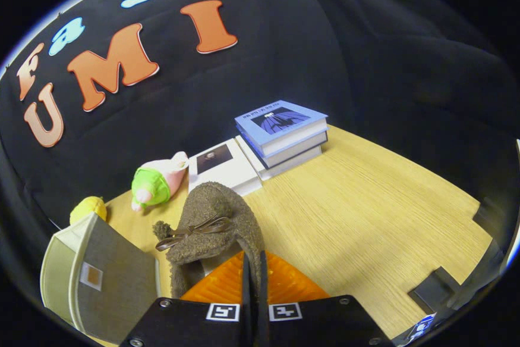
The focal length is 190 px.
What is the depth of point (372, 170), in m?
0.339
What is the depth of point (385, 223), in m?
0.239
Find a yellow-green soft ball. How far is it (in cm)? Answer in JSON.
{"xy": [90, 204], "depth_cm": 45.2}
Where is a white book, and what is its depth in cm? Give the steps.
Position in the image: (219, 165)
Edge pixels: (188, 188), (249, 162)
Size in pixels = √((249 − 188)² + (188 − 162)²) = 66 px
Actual size ≈ 16.2 cm
Distance from the camera = focal length × actual size ÷ size in pixels = 190 × 16.2 ÷ 66 = 46.6 cm
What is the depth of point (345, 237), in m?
0.250
